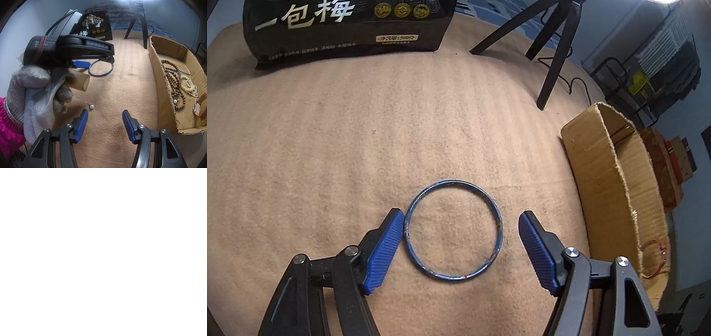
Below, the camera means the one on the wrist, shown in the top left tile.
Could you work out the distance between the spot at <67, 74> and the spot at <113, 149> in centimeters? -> 13.9
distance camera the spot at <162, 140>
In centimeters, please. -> 4.5
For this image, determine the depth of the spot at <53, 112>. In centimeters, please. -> 9.5
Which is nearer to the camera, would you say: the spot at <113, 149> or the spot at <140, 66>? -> spot at <113, 149>
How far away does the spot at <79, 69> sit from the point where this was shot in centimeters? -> 23.0
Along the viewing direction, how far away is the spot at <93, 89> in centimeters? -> 18.0
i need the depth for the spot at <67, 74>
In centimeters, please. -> 10.3
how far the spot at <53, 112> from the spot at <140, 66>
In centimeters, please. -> 21.9
